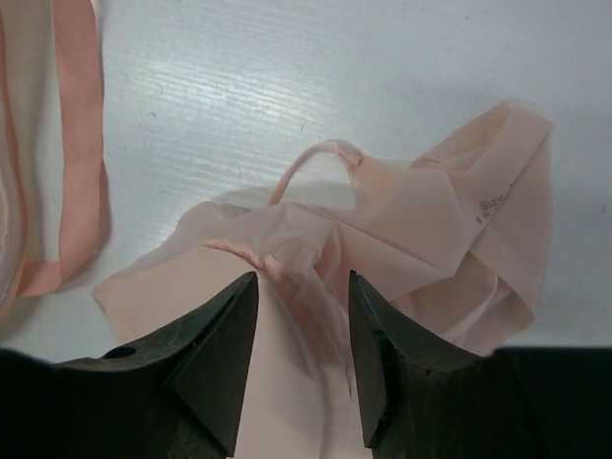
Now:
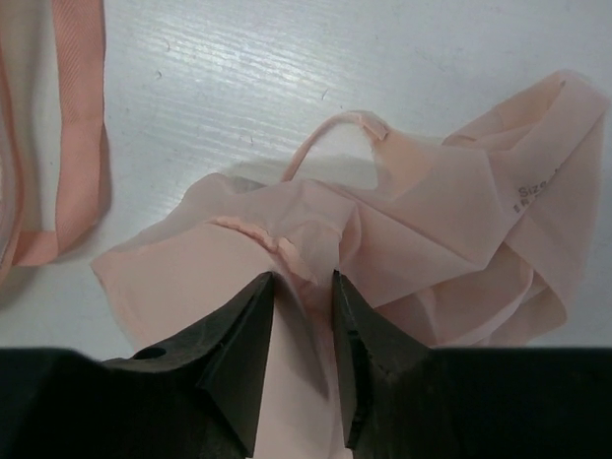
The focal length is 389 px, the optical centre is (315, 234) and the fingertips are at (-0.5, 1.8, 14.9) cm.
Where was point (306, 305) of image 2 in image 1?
[293, 313]
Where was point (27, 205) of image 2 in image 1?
[30, 238]
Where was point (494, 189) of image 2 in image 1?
[456, 204]
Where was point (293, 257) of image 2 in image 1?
[278, 272]
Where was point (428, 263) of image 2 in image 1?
[403, 273]
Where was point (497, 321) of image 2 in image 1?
[466, 323]
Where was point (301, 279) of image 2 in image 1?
[286, 290]
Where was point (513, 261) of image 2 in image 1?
[479, 268]
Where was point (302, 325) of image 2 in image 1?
[289, 331]
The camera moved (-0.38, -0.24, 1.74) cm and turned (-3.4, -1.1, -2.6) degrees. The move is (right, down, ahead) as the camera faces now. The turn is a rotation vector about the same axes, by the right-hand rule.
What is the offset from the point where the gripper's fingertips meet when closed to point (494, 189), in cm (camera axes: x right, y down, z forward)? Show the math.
In image 1: (456, 204)
Lens distortion: small
Without the rotation = (456, 204) rotated by (3.4, 1.1, 2.6) degrees = (467, 187)
Shift in x = 467 - 494 = -27 px
Pixels from centre = 467 - 315 = 152 px
Depth = (focal length × move right - pixels from centre × move ahead) / shift = (389 × (-0.38) - 152 × 1.74) / (-27) = (-147.82 - 264.48) / (-27) = -412.3 / (-27) = 15.3 cm
Right of the camera = (x - centre x) × depth / focal length = (494 - 315) × 15.3 / 389 = 7.0 cm
Down from the camera = (y - centre y) × depth / focal length = (189 - 234) × 15.3 / 389 = -1.8 cm
Offset = (right, down, depth) - fingertips = (7.0, -1.8, 15.3) - (-0.5, 1.8, 14.9) = (7.5, -3.6, 0.4) cm
Is that point where the fingertips would close? no
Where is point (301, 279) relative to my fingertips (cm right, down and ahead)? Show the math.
In image 1: (286, 290)
Lens distortion: small, but the parallax is too slight for a reliable depth
Depth by eye ≈ 14.2 cm
Right of the camera = (x - centre x) × depth / focal length = (301 - 315) × 14.2 / 389 = -0.5 cm
Down from the camera = (y - centre y) × depth / focal length = (279 - 234) × 14.2 / 389 = 1.6 cm
Offset = (right, down, depth) - fingertips = (-0.5, 1.6, 14.2) - (-0.5, 1.8, 14.9) = (0.0, -0.2, -0.7) cm
Is that point where the fingertips would close? yes
